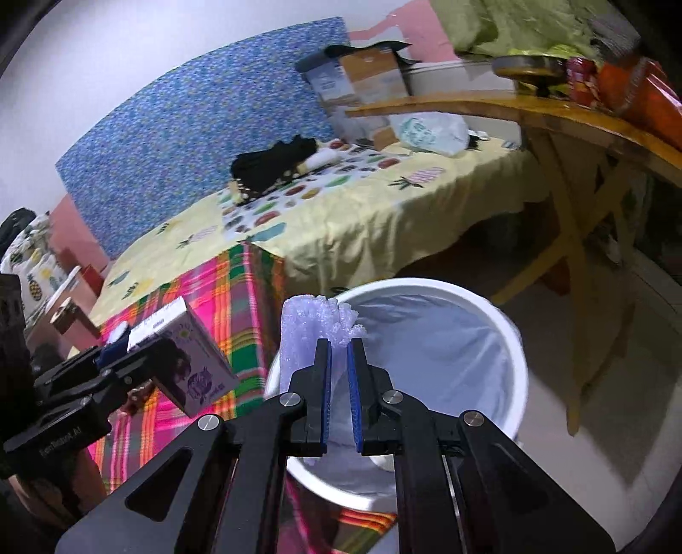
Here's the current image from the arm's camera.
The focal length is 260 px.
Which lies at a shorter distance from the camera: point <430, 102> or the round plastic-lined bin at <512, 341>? the round plastic-lined bin at <512, 341>
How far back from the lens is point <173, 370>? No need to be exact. 0.13 m
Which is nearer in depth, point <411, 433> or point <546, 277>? point <411, 433>
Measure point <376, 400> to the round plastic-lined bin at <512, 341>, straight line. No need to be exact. 0.18 m
